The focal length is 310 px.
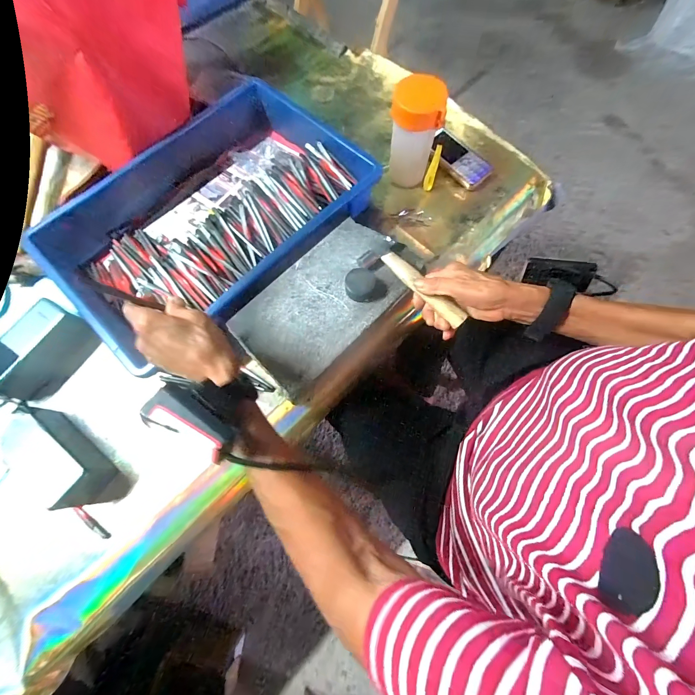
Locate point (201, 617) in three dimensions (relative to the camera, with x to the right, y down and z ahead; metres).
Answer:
(-0.352, 0.651, 0.745)

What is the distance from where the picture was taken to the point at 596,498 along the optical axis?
0.622 ft

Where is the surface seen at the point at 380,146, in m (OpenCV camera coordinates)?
(0.059, -0.360, 0.554)

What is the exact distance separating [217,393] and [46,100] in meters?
0.53

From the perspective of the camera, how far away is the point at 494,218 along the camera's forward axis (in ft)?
1.66

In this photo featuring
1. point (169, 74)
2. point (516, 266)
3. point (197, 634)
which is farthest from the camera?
point (516, 266)

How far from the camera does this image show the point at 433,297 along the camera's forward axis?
0.38 meters

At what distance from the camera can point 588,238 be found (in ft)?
3.81

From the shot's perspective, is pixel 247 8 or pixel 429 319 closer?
pixel 429 319

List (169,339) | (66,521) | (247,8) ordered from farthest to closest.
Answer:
1. (247,8)
2. (66,521)
3. (169,339)

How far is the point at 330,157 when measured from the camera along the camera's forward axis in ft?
1.56

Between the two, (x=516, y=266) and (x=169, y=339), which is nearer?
(x=169, y=339)

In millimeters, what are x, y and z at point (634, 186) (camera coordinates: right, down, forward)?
(1182, -664, 1271)

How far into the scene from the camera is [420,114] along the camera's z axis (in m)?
0.40

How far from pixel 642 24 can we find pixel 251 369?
2.25 meters

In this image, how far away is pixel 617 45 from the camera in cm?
140.3

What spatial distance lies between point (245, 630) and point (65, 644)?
539 mm

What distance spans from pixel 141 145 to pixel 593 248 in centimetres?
140.1

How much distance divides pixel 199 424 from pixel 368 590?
158mm

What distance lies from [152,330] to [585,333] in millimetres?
422

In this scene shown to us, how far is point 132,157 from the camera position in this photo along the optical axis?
45.3cm

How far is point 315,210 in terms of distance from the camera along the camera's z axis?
44.7 centimetres

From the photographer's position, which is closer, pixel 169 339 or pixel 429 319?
pixel 169 339
